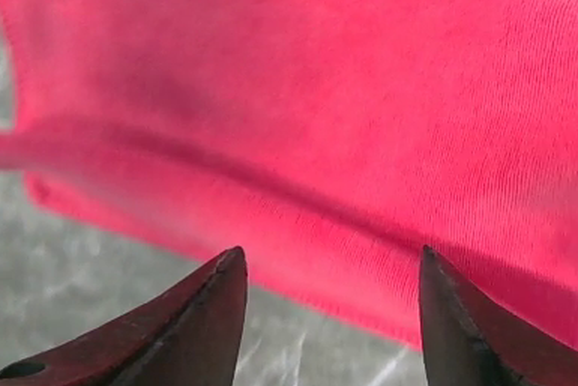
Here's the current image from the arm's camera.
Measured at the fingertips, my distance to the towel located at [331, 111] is 0.093 metres.
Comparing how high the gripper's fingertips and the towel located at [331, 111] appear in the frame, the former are lower.
